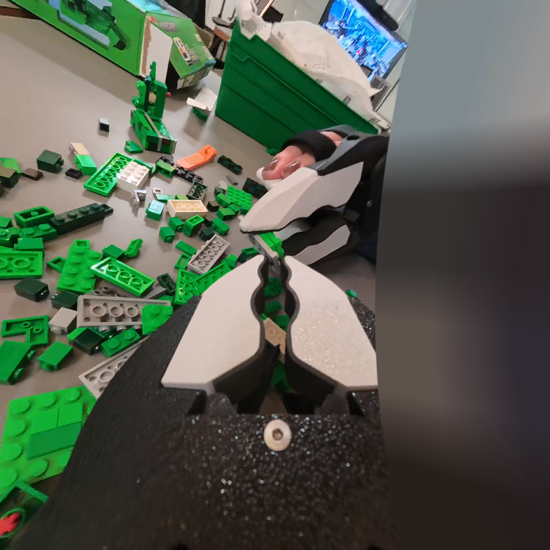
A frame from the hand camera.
Q: Distance from camera: which is greater, pixel (135, 69) or pixel (372, 19)?
A: Pixel (372, 19)
Q: Next: depth of pixel (199, 138) minus depth of pixel (246, 409).
A: Around 0.191 m
Q: Camera distance of pixel (134, 379)?
A: Around 0.064 m
Q: Checking: how far is pixel (48, 344) from my camera right now?
A: Around 0.115 m
Q: Tell me the distance between the camera and pixel (124, 65).
A: Around 0.340 m
Q: Estimate the true distance between pixel (199, 138) and pixel (372, 19).
A: Around 5.848 m
